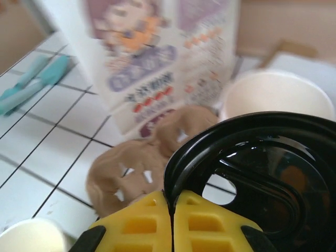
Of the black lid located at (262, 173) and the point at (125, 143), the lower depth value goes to the black lid located at (262, 173).
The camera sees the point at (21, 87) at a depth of 51.0 centimeters.
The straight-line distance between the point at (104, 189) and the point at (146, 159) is 7.4 centimeters.
